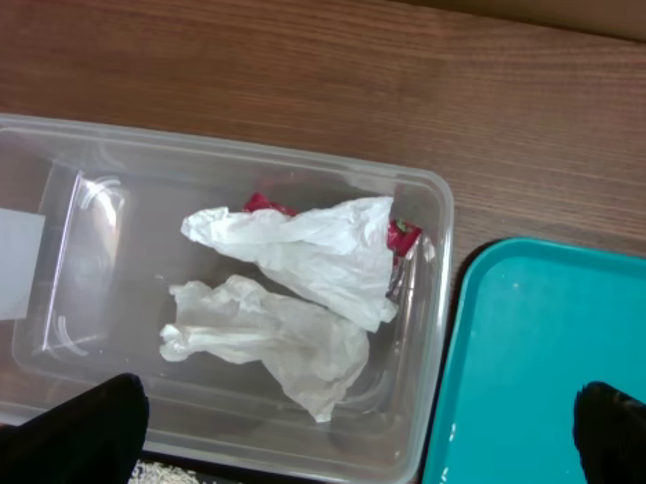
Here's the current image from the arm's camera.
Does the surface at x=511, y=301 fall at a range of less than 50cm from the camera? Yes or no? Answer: Yes
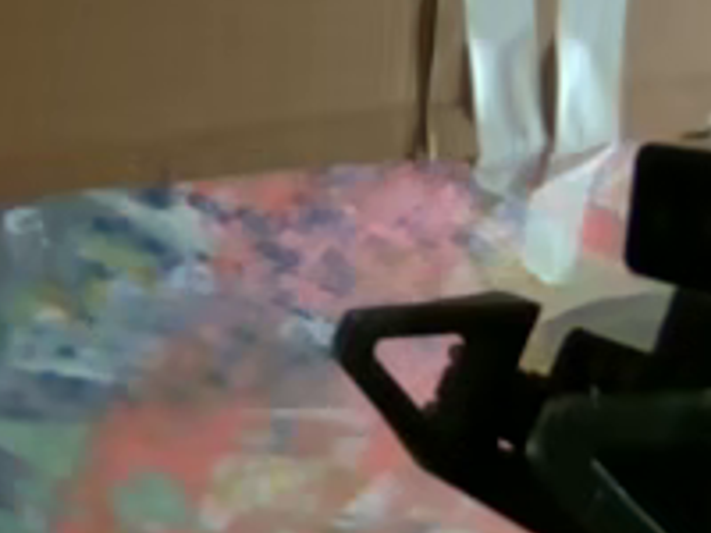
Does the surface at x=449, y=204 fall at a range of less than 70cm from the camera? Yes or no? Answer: No
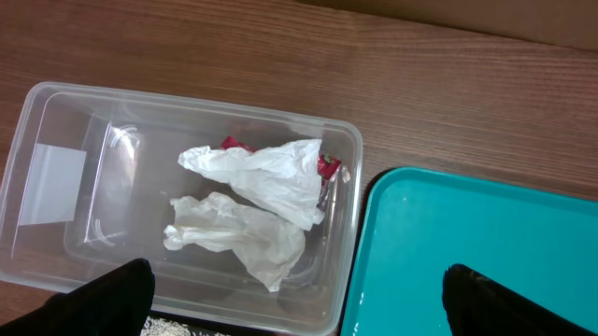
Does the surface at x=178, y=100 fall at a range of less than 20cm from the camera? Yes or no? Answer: No
